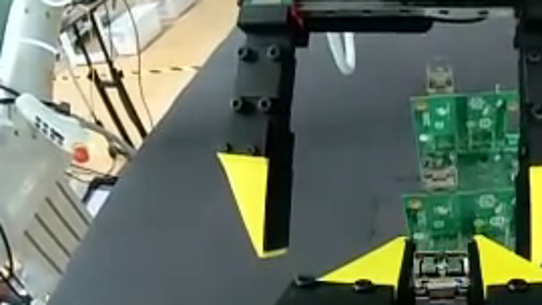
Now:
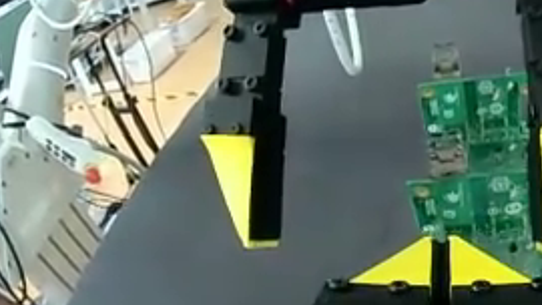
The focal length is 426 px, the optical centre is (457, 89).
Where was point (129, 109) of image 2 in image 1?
[114, 83]
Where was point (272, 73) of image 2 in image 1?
[283, 94]
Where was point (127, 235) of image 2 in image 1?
[118, 222]
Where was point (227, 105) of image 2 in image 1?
[243, 126]
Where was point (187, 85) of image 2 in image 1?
[173, 60]
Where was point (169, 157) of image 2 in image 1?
[160, 143]
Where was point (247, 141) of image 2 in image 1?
[262, 162]
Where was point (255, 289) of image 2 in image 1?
[246, 278]
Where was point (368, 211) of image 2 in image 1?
[356, 206]
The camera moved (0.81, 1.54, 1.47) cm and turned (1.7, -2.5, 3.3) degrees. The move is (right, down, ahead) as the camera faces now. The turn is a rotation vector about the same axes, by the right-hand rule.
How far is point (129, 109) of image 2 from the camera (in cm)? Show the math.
Same point in image 1: (114, 83)
Lens distortion: too large to triangulate
Depth ≈ 128.3 cm
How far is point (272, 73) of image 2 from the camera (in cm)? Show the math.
Same point in image 1: (283, 94)
Lens distortion: too large to triangulate
Depth ≈ 14.2 cm
